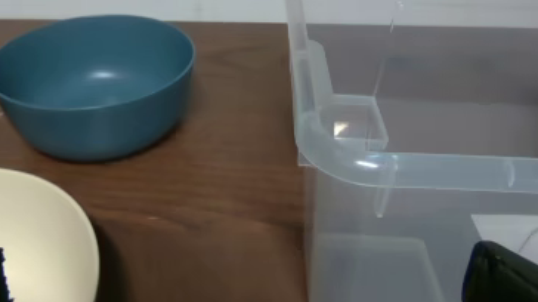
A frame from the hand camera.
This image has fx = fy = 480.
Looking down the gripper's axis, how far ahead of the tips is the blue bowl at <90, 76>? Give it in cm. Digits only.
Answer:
36.4
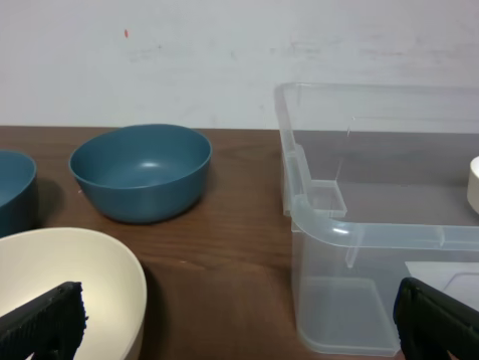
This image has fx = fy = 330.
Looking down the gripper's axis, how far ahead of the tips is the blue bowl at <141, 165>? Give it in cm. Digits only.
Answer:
36.0
